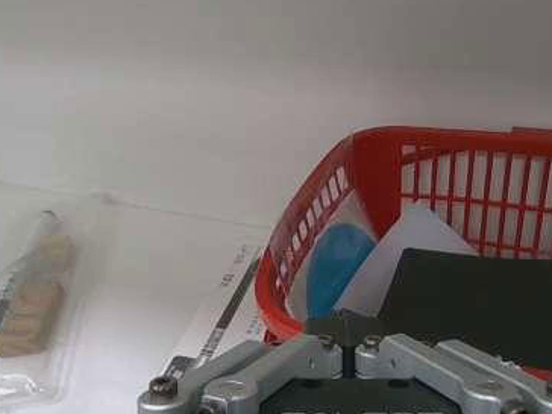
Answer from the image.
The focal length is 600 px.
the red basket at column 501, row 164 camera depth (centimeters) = 35.2
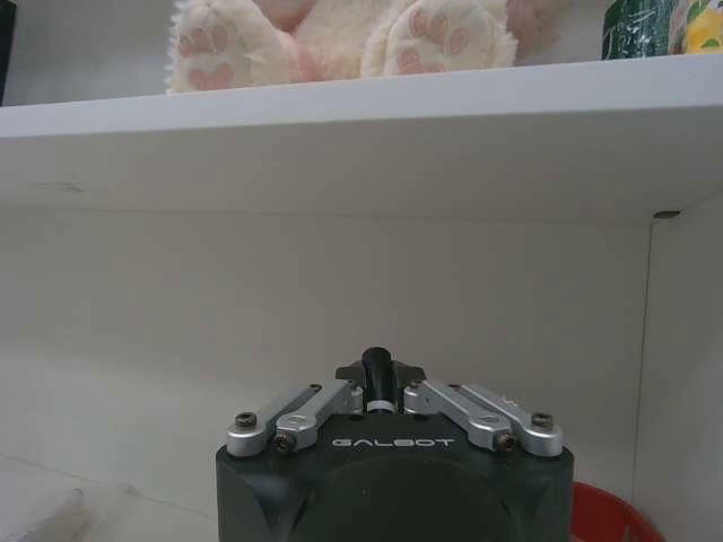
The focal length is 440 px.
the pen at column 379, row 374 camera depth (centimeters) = 20.2
